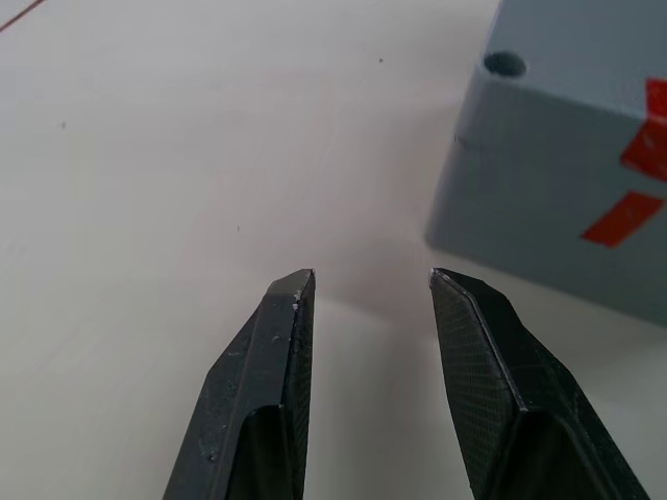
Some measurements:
The distance between the lens and the point at (x=453, y=308) is eight centimetres.
When the point at (x=508, y=217) and the point at (x=633, y=172) are compared by camera distance, the farther is the point at (x=508, y=217).
Measured point to point, the point at (x=508, y=217) and the point at (x=633, y=172) are three centimetres apart.
A string stretched from the point at (x=453, y=308) to the point at (x=480, y=163) would measure three centimetres.
From the lens, the point at (x=276, y=343) is about seven centimetres away.
The camera is separated from the point at (x=268, y=358) by six centimetres.
As far as I can tell, the point at (x=518, y=422) is six centimetres from the camera.
Along the camera's viewing axis, the point at (x=480, y=163) is nine centimetres out.
